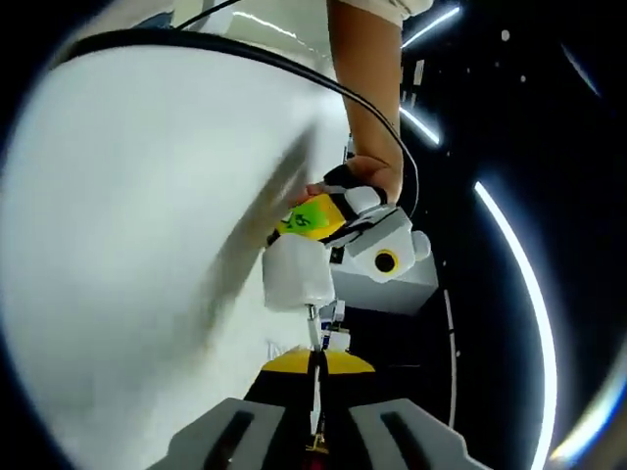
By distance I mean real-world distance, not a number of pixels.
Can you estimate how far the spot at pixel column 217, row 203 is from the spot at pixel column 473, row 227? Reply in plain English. It comes to 3111 mm.
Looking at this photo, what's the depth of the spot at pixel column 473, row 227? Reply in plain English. It's 2246 mm away.
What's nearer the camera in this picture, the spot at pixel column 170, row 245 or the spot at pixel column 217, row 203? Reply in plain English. The spot at pixel column 170, row 245.
